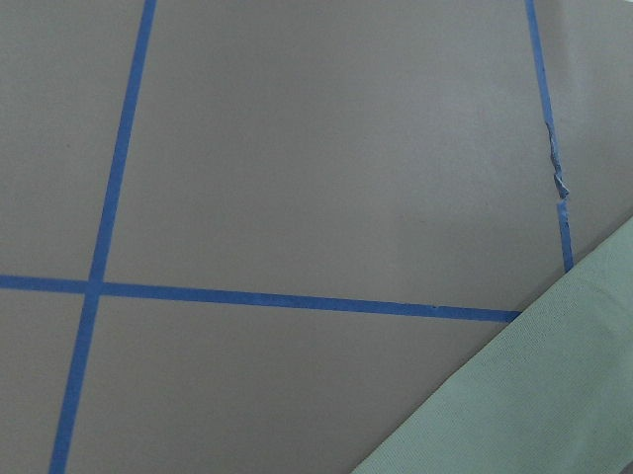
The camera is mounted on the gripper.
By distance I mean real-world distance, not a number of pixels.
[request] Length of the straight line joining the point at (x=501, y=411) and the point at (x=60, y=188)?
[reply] 387 mm
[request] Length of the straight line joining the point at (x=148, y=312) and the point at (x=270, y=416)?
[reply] 117 mm
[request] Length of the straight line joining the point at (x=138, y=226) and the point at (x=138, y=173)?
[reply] 45 mm
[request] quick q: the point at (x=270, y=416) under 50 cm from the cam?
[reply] Yes
